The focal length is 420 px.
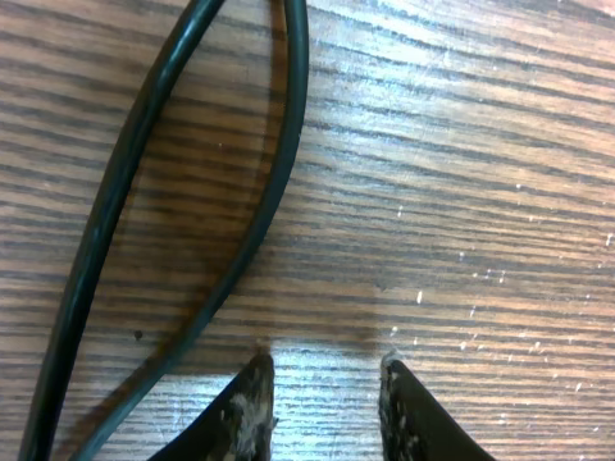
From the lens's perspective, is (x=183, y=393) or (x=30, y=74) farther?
(x=183, y=393)

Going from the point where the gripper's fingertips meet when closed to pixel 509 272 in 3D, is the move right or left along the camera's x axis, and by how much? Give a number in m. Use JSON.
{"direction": "right", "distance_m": 0.047}

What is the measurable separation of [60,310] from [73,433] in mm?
33

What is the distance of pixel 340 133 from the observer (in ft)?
0.297

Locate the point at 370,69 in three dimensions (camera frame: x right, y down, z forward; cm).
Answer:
(1.4, -3.4, 8.8)

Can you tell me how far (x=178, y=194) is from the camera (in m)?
0.090

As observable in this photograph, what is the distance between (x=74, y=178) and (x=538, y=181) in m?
0.104

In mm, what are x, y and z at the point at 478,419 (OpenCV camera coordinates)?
(48, 53, 114)

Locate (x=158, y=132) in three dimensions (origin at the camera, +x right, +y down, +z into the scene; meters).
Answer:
(-0.030, -0.020, 0.087)

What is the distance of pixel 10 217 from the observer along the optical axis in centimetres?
8.8

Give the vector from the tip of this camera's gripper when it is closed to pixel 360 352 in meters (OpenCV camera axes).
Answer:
(0.009, -0.003, 0.009)

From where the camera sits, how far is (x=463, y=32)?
8.8cm

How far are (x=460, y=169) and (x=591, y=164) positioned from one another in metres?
0.035

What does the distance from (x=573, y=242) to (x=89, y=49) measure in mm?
119

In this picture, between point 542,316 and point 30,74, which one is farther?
point 542,316

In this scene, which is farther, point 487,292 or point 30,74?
point 487,292

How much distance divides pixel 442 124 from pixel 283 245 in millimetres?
45

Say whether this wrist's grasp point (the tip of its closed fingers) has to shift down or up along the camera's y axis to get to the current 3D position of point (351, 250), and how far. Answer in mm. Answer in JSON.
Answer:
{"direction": "up", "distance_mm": 29}

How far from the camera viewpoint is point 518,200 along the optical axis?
99mm

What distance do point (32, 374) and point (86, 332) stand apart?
16 mm

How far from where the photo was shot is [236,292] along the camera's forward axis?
9.7cm

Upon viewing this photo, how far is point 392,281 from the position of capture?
101mm

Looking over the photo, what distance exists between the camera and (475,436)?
0.378 ft

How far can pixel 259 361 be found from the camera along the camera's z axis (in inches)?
3.50

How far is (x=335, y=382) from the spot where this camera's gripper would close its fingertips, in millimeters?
12
